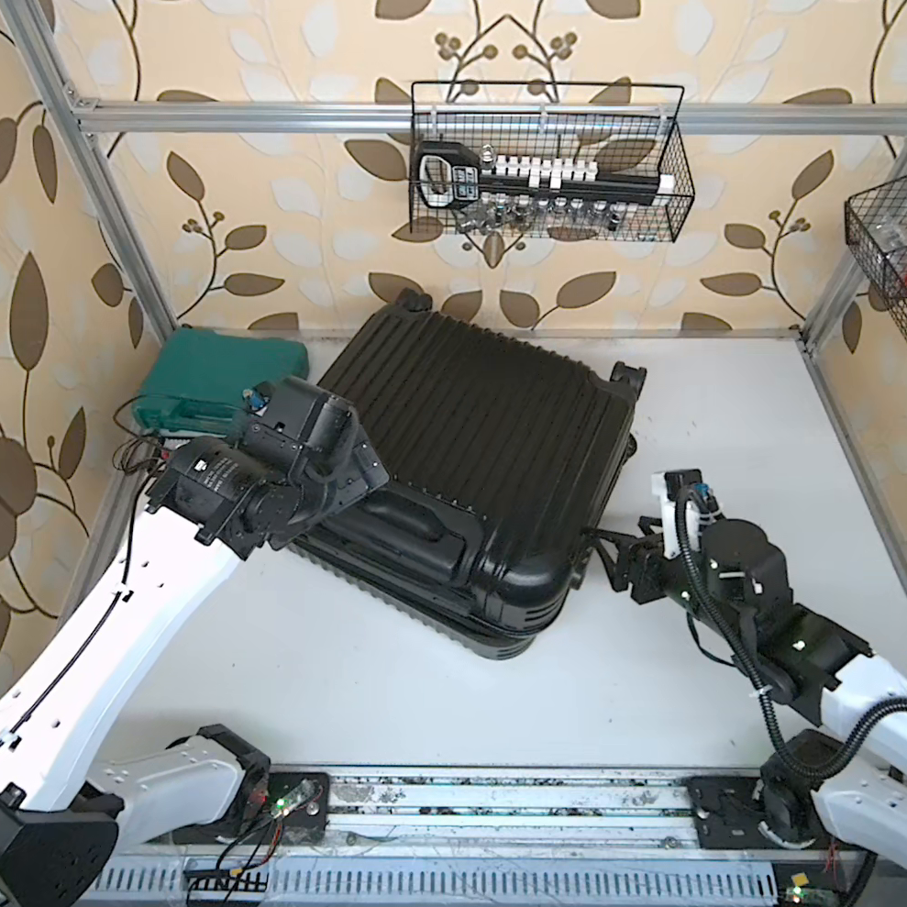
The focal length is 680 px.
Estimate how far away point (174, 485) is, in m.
0.47
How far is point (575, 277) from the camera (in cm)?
118.4
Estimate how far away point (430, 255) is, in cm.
114.1
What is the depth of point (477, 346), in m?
1.02
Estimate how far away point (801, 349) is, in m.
1.25
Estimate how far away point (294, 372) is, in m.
1.12
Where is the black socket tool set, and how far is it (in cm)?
(481, 193), 88.6 cm
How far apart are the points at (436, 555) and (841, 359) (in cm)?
90.8
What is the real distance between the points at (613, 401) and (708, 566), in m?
0.30
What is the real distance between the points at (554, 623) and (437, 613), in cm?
13.7
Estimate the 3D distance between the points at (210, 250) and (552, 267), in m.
0.58
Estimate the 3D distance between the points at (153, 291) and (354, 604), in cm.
66.9
